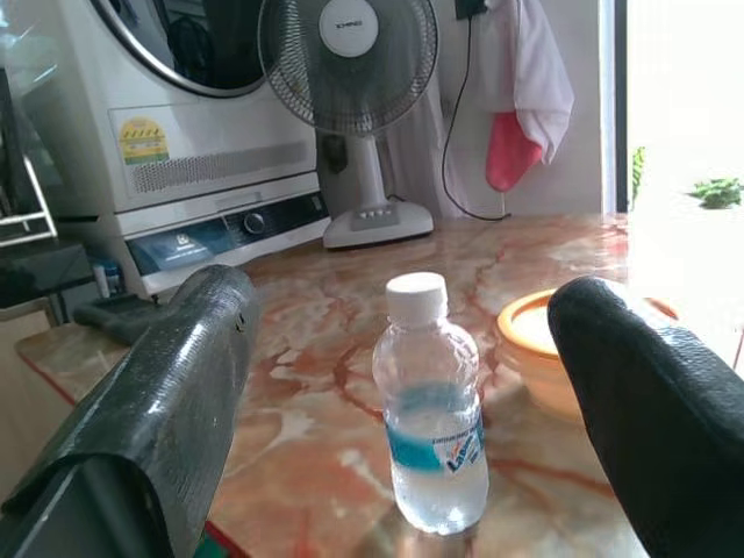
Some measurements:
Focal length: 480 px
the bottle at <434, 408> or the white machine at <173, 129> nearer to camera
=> the bottle
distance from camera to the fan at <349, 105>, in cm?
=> 97 centimeters
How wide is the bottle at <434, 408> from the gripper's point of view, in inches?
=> 2 inches
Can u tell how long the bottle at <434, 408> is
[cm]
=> 14 centimeters
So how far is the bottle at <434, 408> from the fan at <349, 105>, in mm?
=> 854 millimeters
